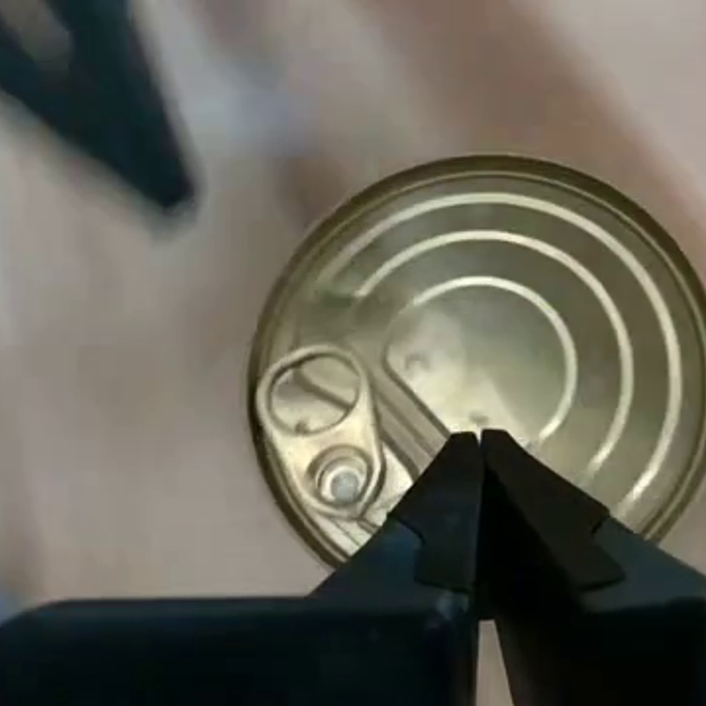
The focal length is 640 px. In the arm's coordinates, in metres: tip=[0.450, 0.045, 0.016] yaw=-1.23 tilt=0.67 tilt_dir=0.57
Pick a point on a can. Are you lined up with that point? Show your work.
Can: pixel (489, 302)
Going straight down, the gripper lands at: (494, 476)
Error right in the picture ≈ 0.000 m
Error up in the picture ≈ 0.031 m
Picture right, in the arm's axes = (cos(yaw), sin(yaw)) = (cos(-1.23), sin(-1.23)) = (0.334, -0.942)
Picture up, in the arm's axes = (-sin(yaw), cos(yaw)) = (0.942, 0.334)
Move = error right · picture right + error up · picture up = 0.000 · (0.334, -0.942) + 0.031 · (0.942, 0.334) = (0.029, 0.010) m
New position = tip + move = (0.450, 0.045) + (0.029, 0.010) = (0.479, 0.055) m
Distance to move = √(0.029² + 0.010²) = 0.031 m
Lined up (within 0.02 m)? 0.031 ≥ 0.02, so no
